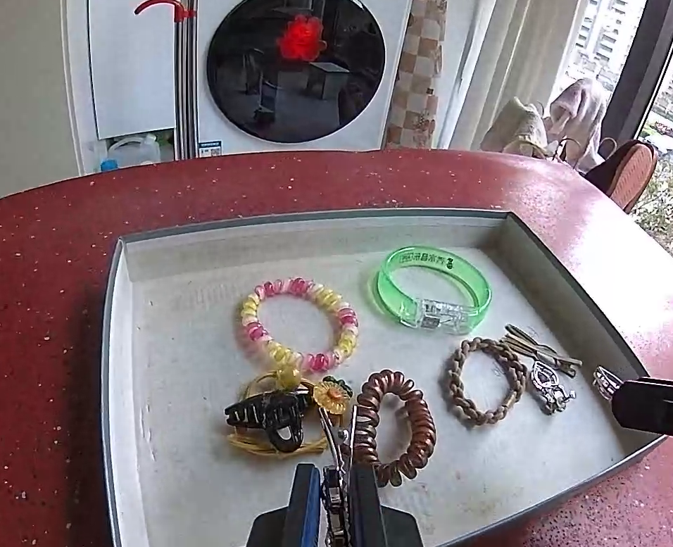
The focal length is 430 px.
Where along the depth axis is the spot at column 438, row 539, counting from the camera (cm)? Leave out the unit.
15.7
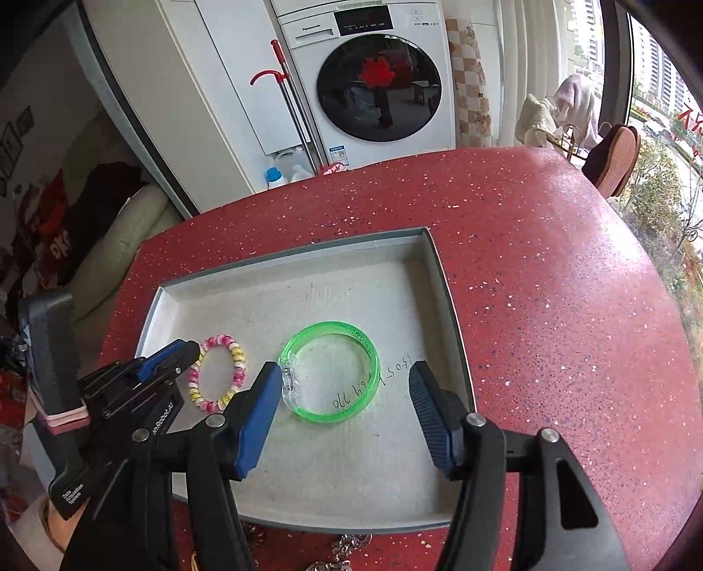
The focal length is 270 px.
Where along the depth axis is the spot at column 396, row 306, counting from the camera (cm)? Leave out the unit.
20.9
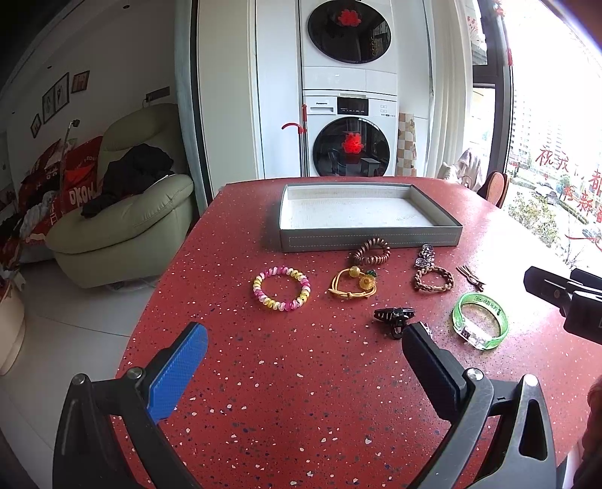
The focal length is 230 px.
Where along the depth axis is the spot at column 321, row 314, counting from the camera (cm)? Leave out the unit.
23.0
